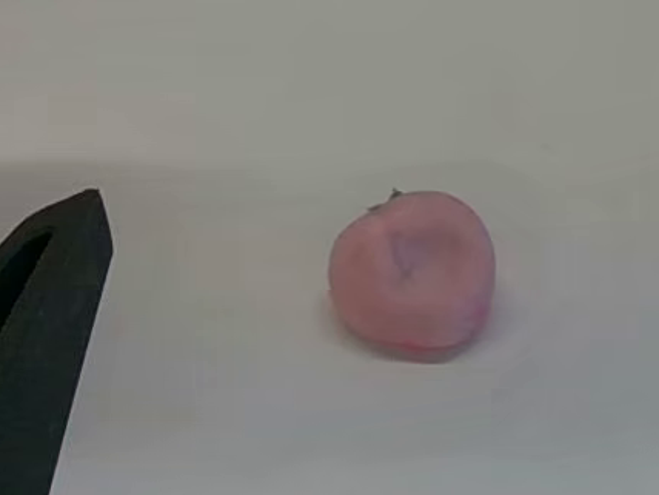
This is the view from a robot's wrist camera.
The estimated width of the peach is 6.1 cm.
